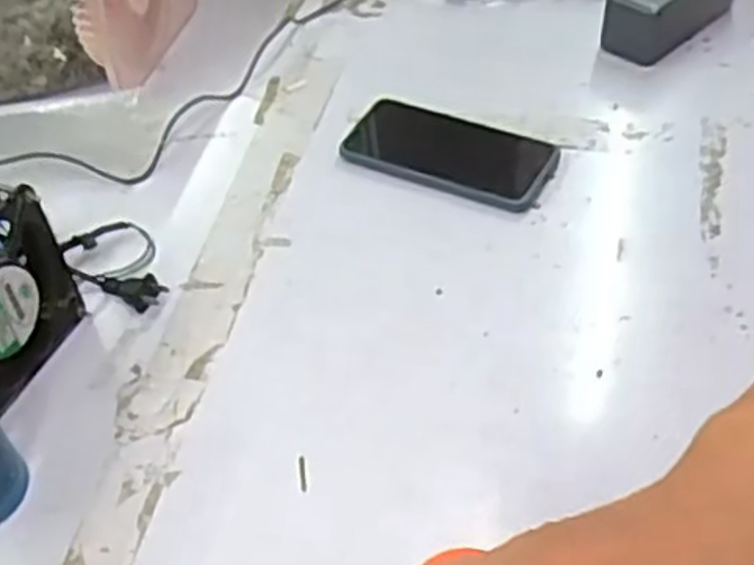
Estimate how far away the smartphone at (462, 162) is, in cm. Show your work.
Opposite edges: (352, 128), (548, 182)
Actual span across the view ≈ 15.7 cm
Span in the image = sqrt((548 - 352)^2 + (182 - 128)^2) = 203 px
Focal length ≈ 920 px
Distance = focal length * actual span / span in the image = 920 * 15.7 / 203 = 71.2 cm
